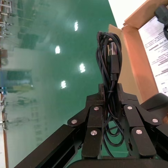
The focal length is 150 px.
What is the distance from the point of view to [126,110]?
0.372ft

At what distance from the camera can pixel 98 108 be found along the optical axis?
120 mm

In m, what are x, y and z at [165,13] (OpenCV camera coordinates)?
(0.145, -0.127, 0.258)

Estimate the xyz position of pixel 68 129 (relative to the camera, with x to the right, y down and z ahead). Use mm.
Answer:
(-10, 30, 101)

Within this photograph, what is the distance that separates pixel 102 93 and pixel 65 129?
0.181ft

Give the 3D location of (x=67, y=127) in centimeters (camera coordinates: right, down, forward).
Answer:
(-1.1, 2.9, 10.3)

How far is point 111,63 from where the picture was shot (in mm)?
145

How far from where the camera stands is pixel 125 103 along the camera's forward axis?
0.12 m

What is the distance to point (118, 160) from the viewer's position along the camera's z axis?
69mm

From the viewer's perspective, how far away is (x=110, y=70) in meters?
0.14

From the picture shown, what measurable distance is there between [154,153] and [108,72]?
0.09 meters

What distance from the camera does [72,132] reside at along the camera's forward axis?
3.92 inches

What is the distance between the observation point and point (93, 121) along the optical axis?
10.5cm

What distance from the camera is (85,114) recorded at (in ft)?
0.38
